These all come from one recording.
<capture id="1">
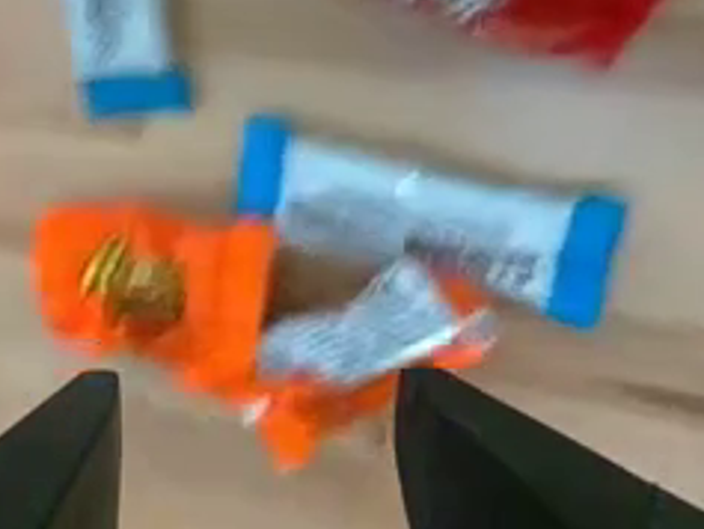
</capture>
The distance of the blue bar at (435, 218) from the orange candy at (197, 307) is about 6.7 centimetres.
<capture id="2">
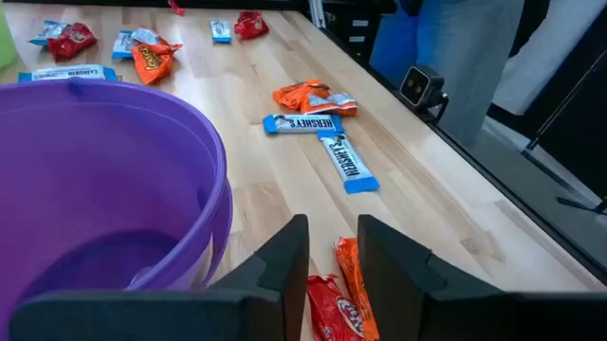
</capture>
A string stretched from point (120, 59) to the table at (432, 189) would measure 43.7 centimetres.
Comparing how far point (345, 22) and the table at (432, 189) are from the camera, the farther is point (345, 22).
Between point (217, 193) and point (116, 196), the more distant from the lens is point (116, 196).
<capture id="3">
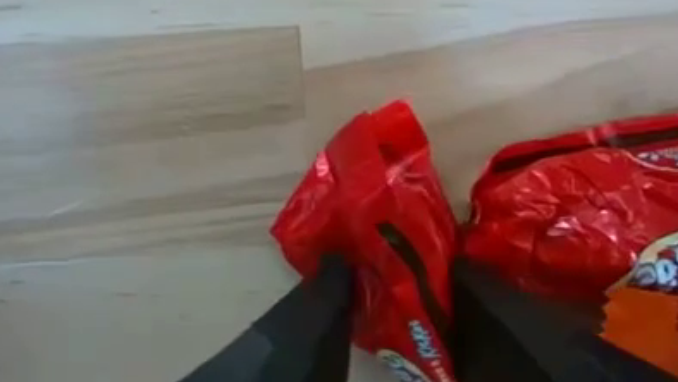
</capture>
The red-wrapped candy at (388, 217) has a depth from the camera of 9.4 centimetres.
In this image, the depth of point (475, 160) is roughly 11.1 centimetres.
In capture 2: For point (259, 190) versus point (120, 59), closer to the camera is point (259, 190).
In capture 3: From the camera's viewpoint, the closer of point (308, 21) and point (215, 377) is point (215, 377).
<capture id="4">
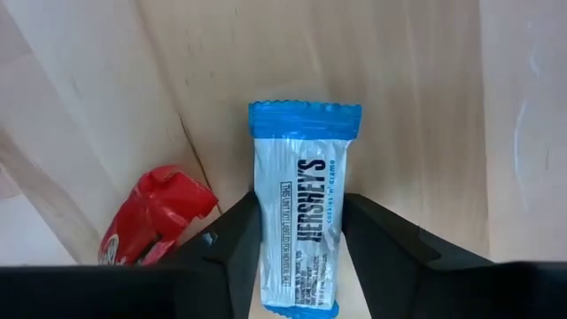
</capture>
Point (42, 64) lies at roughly 9.7 centimetres from the camera.
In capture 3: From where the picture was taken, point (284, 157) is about 11.1 centimetres away.
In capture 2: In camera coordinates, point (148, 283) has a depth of 9.5 centimetres.
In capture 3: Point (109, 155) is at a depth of 11.1 centimetres.
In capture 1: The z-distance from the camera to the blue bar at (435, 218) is 23.8 centimetres.
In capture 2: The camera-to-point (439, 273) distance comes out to 6.4 centimetres.
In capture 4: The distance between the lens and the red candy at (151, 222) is 9.0 centimetres.
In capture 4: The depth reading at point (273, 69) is 8.7 centimetres.
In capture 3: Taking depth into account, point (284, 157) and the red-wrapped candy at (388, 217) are 2.8 centimetres apart.
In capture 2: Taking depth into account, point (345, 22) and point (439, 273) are 81.8 centimetres apart.
